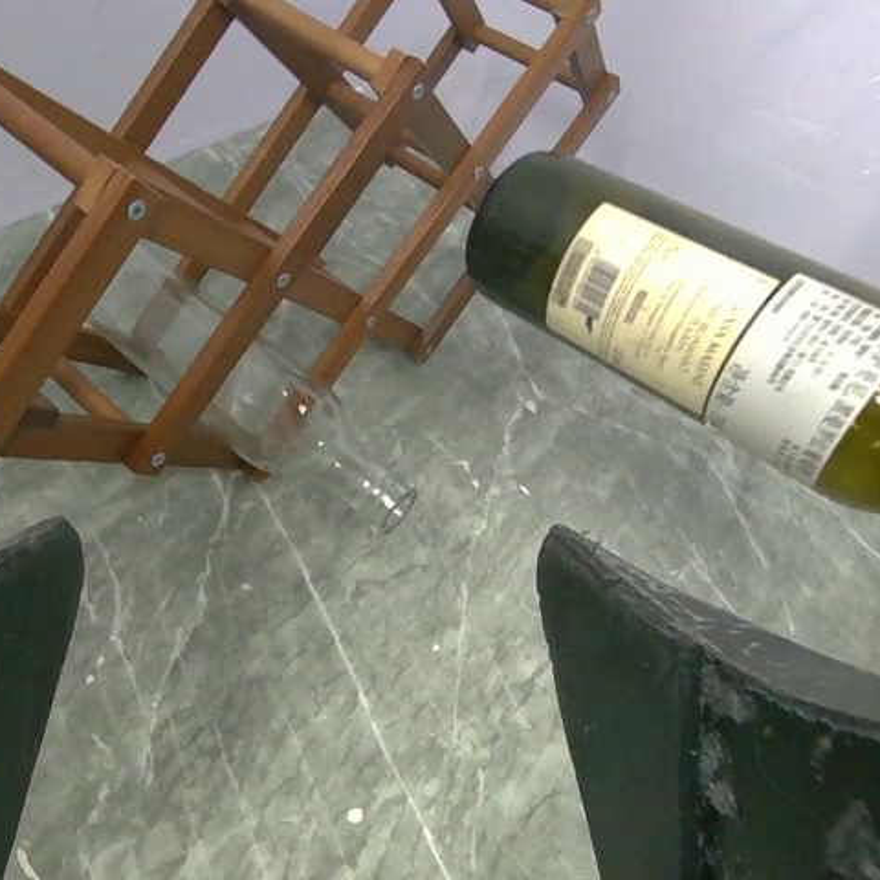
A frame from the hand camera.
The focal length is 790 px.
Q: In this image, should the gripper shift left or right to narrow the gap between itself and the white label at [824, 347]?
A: Right
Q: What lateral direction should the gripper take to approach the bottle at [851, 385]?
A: Right
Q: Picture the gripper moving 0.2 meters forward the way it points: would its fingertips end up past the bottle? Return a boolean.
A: True
